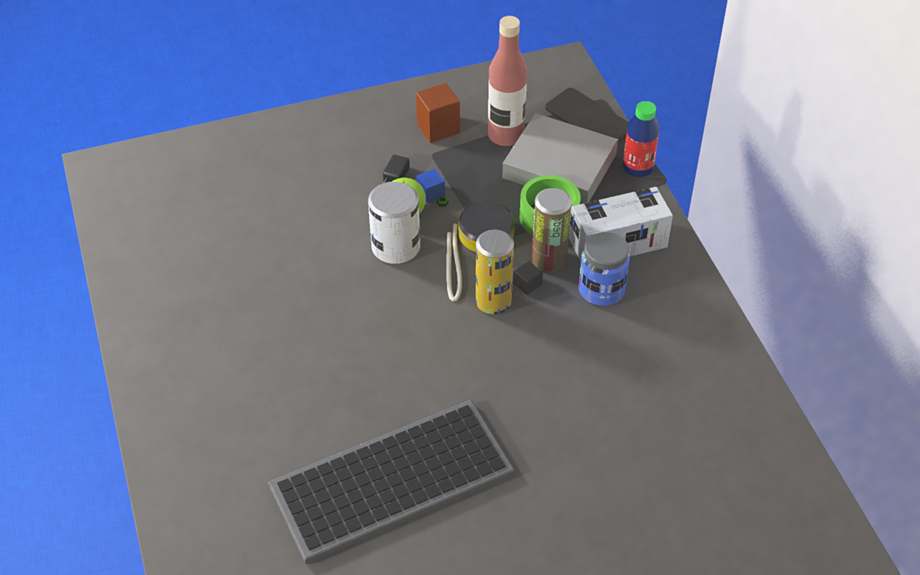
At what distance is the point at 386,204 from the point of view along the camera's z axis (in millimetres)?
1990

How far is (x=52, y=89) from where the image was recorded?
362.7cm

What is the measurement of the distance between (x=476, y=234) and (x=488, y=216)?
41 mm

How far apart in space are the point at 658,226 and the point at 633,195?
2.40 inches

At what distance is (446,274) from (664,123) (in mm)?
1644

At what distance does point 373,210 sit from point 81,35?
82.47 inches

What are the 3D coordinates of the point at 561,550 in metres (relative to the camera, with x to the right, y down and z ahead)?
(0.131, 0.338, 1.743)

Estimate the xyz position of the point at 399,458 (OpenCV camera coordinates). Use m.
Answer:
(-0.081, 0.229, 1.819)

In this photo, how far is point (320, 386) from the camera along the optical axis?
1.913 m

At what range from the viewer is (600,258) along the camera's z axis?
193.9 centimetres

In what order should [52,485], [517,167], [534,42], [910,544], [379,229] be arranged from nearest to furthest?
[379,229] → [517,167] → [910,544] → [52,485] → [534,42]

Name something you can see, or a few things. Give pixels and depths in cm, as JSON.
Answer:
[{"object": "can", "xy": [484, 221], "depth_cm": 206.7}, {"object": "phone", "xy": [586, 113], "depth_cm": 226.3}]

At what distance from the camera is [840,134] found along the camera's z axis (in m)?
2.183

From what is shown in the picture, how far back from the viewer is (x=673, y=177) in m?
3.408

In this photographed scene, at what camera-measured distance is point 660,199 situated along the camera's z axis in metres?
2.048

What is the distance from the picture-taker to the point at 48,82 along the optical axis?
3.646 meters

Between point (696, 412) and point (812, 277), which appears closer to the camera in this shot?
point (696, 412)

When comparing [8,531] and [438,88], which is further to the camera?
[8,531]
